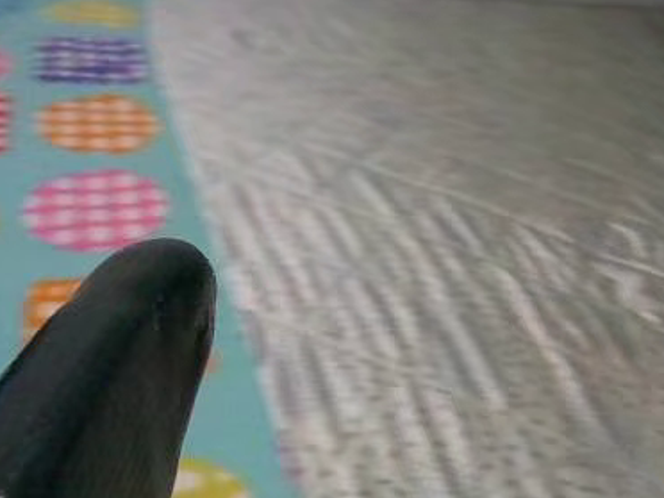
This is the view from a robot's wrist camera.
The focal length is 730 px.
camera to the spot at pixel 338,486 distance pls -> about 0.483 meters
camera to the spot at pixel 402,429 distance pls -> about 0.527 meters
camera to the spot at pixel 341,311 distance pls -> about 0.624 meters
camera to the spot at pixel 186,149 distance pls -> about 0.813 meters
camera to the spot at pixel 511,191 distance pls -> about 0.826 meters
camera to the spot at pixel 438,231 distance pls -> about 0.741 meters
